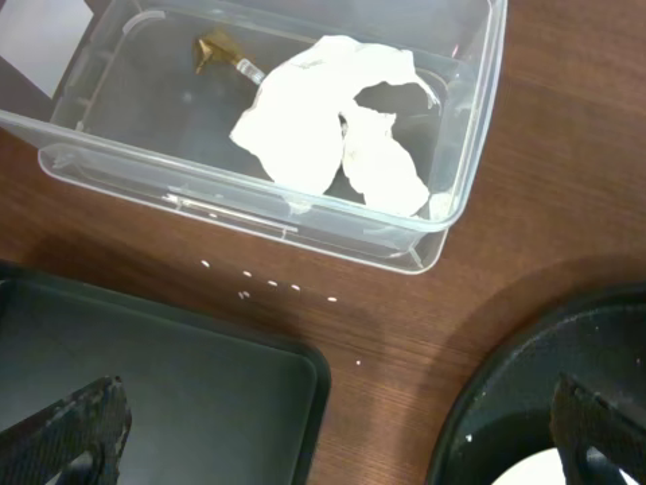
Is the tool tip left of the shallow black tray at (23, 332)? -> no
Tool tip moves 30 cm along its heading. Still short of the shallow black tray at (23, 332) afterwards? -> no
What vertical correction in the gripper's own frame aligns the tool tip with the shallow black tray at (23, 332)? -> 12.5 cm down
